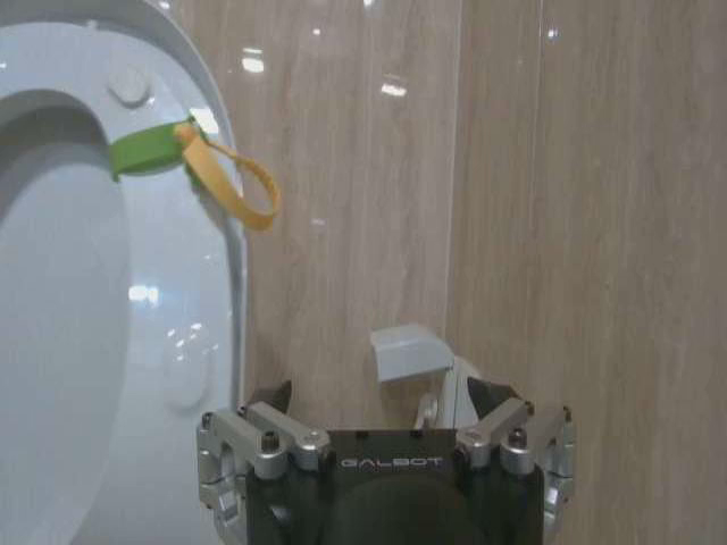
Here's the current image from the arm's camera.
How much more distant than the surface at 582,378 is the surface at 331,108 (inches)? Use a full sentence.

Taking the surface at 582,378 as the reference, the surface at 331,108 is farther away by 11.9 inches.

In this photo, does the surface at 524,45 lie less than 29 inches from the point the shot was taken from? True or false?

True

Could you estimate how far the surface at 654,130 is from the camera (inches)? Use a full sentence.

The surface at 654,130 sits 11.1 inches from the camera.

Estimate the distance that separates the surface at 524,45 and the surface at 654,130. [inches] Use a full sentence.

A string stretched from the surface at 524,45 to the surface at 654,130 would measure 9.3 inches.

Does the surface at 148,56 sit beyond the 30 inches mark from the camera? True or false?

False

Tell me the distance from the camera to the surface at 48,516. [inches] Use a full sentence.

Along the camera's viewing axis, the surface at 48,516 is 12.8 inches out.

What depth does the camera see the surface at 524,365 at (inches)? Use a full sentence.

The camera sees the surface at 524,365 at a depth of 17.0 inches.

